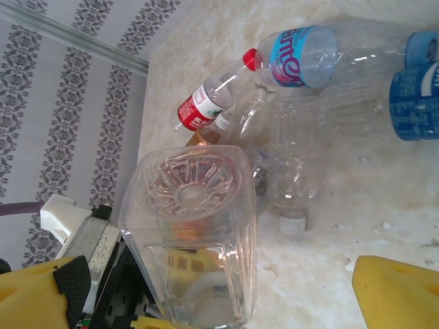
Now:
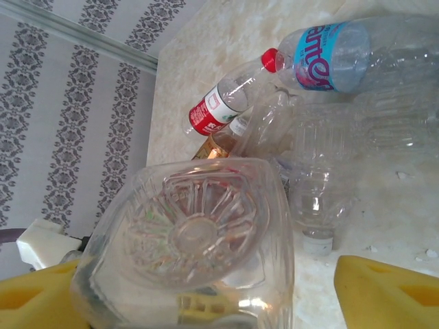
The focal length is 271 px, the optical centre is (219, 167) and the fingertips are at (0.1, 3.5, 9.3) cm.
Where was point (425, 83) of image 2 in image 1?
[375, 77]
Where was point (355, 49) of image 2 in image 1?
[321, 49]
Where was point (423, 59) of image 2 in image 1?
[377, 58]
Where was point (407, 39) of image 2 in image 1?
[362, 40]
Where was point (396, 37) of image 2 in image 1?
[353, 39]
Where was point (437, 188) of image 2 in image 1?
[390, 168]
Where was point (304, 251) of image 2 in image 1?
[281, 232]
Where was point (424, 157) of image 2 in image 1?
[380, 143]
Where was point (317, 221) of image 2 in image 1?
[291, 202]
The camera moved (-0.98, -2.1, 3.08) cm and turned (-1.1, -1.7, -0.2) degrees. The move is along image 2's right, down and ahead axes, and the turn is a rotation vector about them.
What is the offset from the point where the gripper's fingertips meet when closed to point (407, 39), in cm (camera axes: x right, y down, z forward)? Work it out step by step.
Same point in image 1: (362, 40)
Lens distortion: small
Without the rotation = (362, 40) rotated by (1.1, 1.7, 0.2) degrees = (374, 32)
Parallax in x = 374 - 407 = -33 px
Pixels from centre = 374 - 219 = 155 px
Depth = (focal length × move right - pixels from centre × move ahead) / parallax = (271 × (-0.98) - 155 × 3.08) / (-33) = (-265.58 - 477.4) / (-33) = -742.98 / (-33) = 22.5 cm
Right of the camera ≈ 15.8 cm
Down from the camera ≈ -10.8 cm
From the fingertips = (right, down, depth) - fingertips = (15.8, -10.8, 22.5) - (0.1, 3.5, 9.3) = (15.7, -14.3, 13.2) cm
Is that point where the fingertips would close? no
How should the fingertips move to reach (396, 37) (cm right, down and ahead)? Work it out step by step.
Same point in image 1: (353, 39)
Lens distortion: small
Without the rotation = (353, 39) rotated by (1.1, 1.7, 0.2) degrees = (365, 31)
Parallax in x = 365 - 396 = -31 px
Pixels from centre = 365 - 219 = 146 px
Depth = (focal length × move right - pixels from centre × move ahead) / parallax = (271 × (-0.98) - 146 × 3.08) / (-31) = (-265.58 - 449.68) / (-31) = -715.26 / (-31) = 23.1 cm
Right of the camera ≈ 15.3 cm
Down from the camera ≈ -11.3 cm
From the fingertips = (right, down, depth) - fingertips = (15.3, -11.3, 23.1) - (0.1, 3.5, 9.3) = (15.2, -14.8, 13.8) cm
Is that point where the fingertips would close? no
